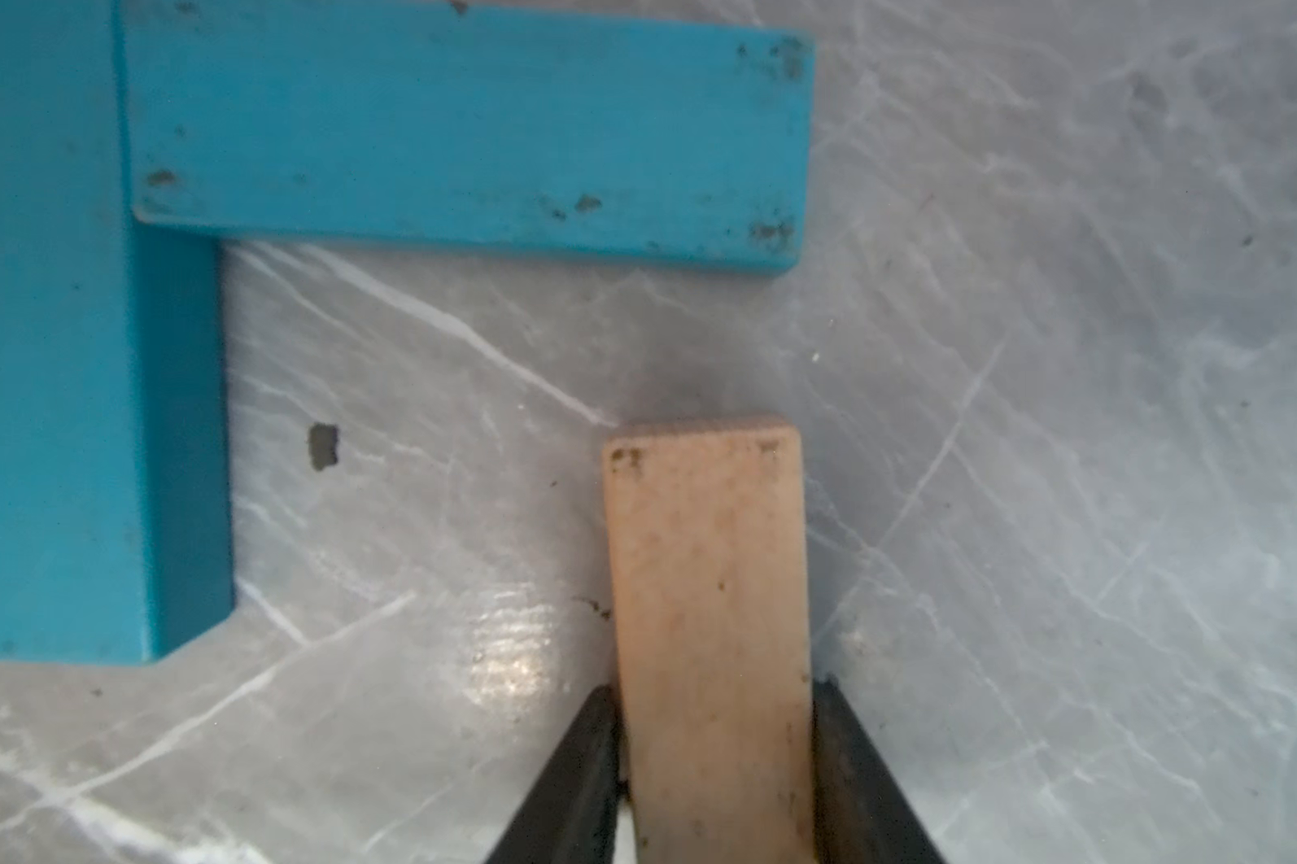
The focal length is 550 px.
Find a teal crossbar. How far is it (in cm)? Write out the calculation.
Pixel: (459, 131)
Endpoints: (124, 99), (807, 158)
Size in the image = √((807 − 124)² + (158 − 99)²) = 686 px
Real size ≈ 9.0 cm
Distance = focal length × real size / size in the image = 550 × 9.0 / 686 = 7.2 cm
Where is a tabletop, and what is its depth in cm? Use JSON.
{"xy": [1134, 436], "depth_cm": 9.7}
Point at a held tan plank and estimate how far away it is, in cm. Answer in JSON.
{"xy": [707, 535], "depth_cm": 8.0}
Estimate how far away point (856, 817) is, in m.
0.07
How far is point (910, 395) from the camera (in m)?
0.10
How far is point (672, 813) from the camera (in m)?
0.08
